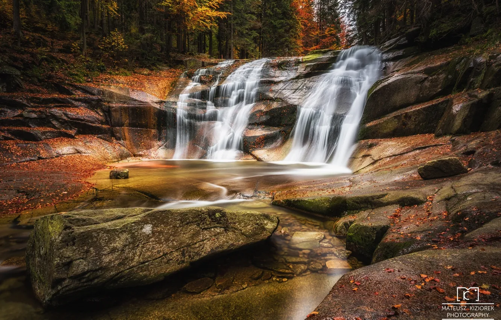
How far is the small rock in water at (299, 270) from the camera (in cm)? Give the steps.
Edge pixels: (292, 268), (307, 268)
True size ≈ 23.6 cm
Size in the image = 307 - 292 = 15 px
Focal length ≈ 230 px
Depth = focal length · true size / size in the image = 230 · 23.6 / 15 = 361.9 cm
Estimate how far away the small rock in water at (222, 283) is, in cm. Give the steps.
Edge pixels: (215, 282), (232, 282)
True size ≈ 25.1 cm
Size in the image = 232 - 215 = 17 px
Depth = focal length · true size / size in the image = 230 · 25.1 / 17 = 339.6 cm
